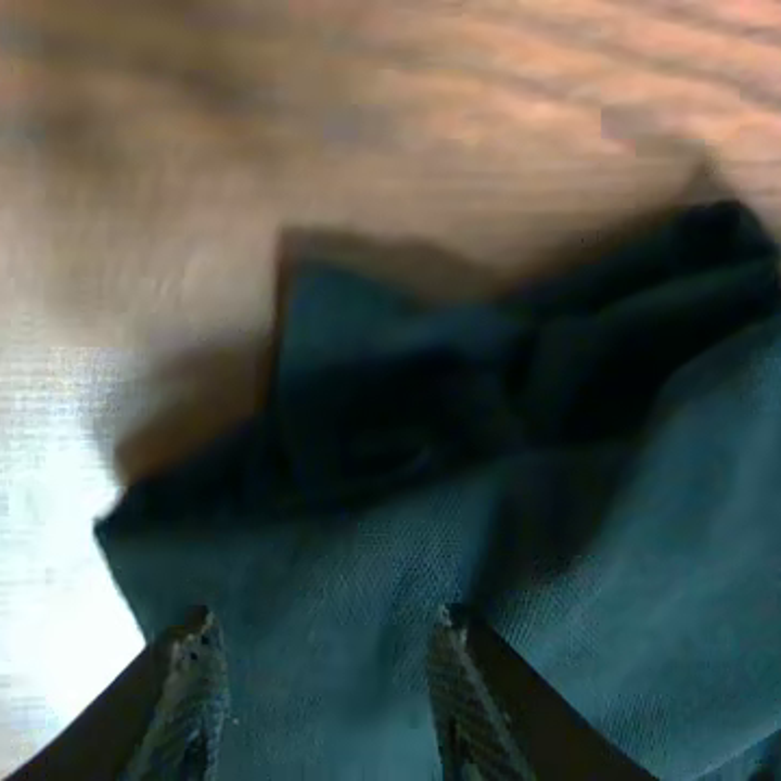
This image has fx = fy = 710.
Question: Could you tell me how far to the left or right the black garment at column 671, row 521 is from the fingers?
Answer: To be in line with the black garment at column 671, row 521, the fingertips should slide 81 millimetres right.

Question: Would moving the gripper 40 millimetres in its pointing direction leave it still before the black garment at column 671, row 521?
Answer: Yes.

